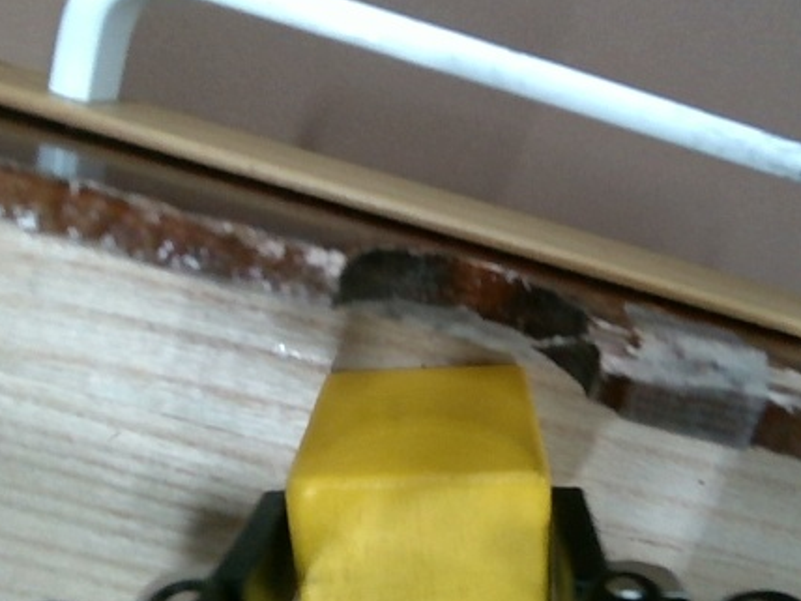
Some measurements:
fingertips → the yellow block located at (418, 527): 31 mm
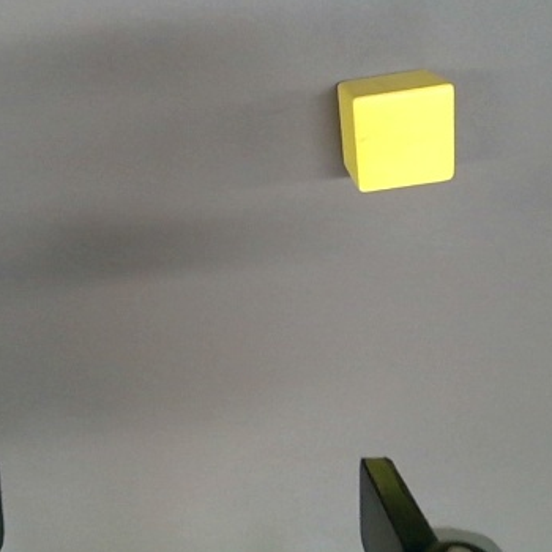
fingertips → the block located at (396, 131): 210 mm
